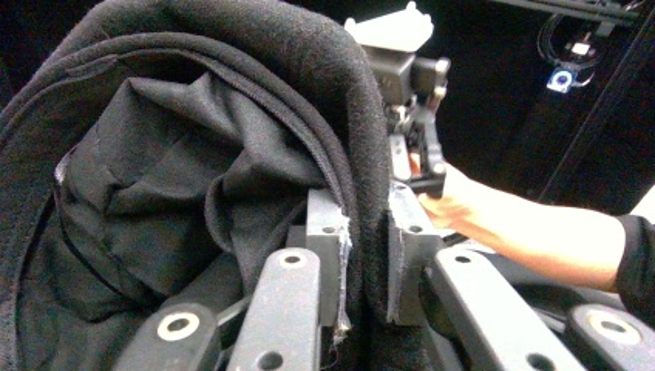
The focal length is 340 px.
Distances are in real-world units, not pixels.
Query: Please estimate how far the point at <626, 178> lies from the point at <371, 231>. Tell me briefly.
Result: 1446 mm
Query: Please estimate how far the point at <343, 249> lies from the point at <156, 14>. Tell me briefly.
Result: 104 mm
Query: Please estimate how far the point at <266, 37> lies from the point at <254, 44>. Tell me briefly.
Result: 6 mm
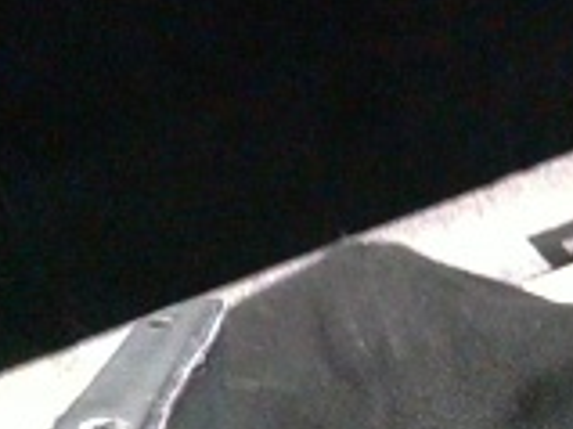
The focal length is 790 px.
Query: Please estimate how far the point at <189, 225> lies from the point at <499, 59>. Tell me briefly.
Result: 541 mm
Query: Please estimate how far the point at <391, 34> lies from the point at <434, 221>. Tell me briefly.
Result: 368 mm
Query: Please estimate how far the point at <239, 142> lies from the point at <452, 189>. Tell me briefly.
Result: 406 mm
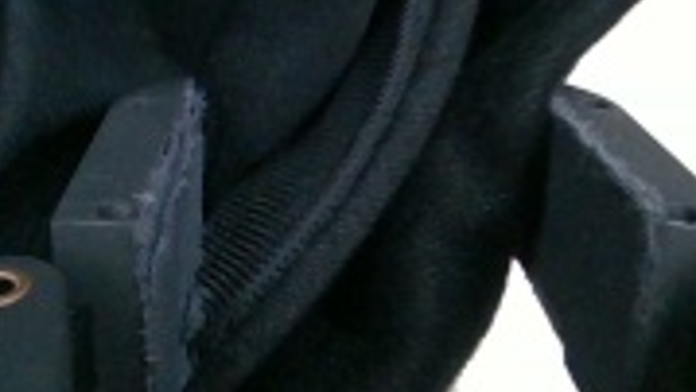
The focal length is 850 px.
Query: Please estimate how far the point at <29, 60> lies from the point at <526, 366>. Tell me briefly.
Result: 84 mm
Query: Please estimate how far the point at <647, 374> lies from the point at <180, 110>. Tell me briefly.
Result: 48 mm
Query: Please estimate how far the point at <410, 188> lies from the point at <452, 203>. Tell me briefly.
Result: 5 mm
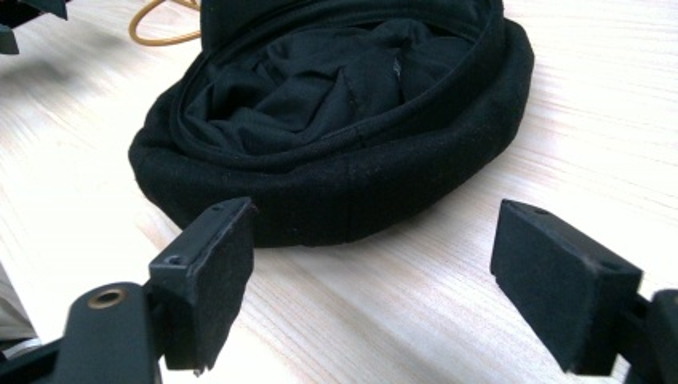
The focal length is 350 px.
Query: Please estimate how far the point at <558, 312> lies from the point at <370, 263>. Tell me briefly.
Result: 95 mm
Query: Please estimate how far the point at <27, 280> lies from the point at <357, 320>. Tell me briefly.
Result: 193 mm
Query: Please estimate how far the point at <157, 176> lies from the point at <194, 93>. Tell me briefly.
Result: 78 mm
